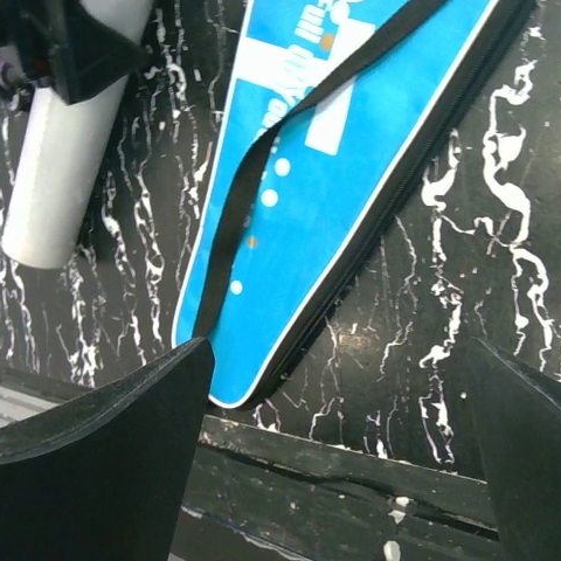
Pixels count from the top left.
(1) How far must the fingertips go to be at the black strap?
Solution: 27.0cm
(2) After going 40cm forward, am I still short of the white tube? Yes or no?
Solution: No
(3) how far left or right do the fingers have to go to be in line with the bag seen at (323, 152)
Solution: Left: 1.2cm
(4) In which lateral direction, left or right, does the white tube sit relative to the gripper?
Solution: Left
